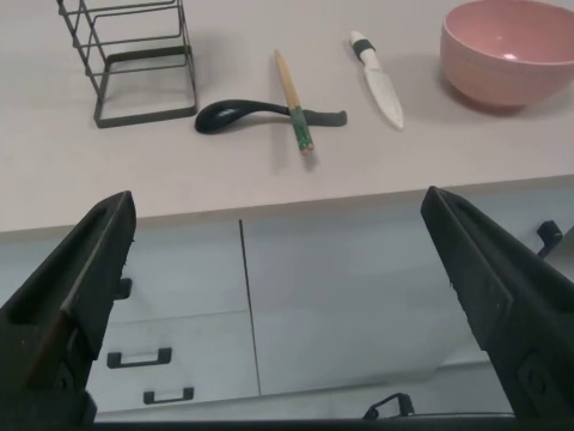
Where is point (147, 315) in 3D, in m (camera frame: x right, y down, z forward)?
(-0.194, 0.139, 0.527)

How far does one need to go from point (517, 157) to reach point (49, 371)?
17.52 inches

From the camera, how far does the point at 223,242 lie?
1.355 ft

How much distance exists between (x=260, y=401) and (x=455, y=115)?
0.84m

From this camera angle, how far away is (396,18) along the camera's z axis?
63.8 cm

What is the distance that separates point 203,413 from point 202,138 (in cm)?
82.1

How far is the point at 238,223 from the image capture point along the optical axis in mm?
388

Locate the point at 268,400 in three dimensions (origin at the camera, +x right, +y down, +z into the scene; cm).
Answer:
(-5.0, 47.6, 100.2)

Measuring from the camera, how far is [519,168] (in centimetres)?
40.2

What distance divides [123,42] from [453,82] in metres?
0.44

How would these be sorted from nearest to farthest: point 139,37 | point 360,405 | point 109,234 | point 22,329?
point 22,329
point 109,234
point 139,37
point 360,405

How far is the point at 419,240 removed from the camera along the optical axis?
1.551 feet

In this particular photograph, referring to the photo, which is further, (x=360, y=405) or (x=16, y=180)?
(x=360, y=405)

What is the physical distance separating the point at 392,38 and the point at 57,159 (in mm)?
480

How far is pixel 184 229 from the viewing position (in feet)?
1.26

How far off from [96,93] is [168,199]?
22.3 centimetres

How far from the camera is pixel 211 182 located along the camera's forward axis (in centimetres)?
37.2

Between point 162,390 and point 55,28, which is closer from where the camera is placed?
point 55,28

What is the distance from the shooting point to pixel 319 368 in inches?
32.43

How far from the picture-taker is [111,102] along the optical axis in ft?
1.51

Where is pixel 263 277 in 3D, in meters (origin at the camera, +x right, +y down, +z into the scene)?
(-0.031, 0.077, 0.487)

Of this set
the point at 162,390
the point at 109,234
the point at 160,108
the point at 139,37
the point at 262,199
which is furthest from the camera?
the point at 162,390

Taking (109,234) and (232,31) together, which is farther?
(232,31)
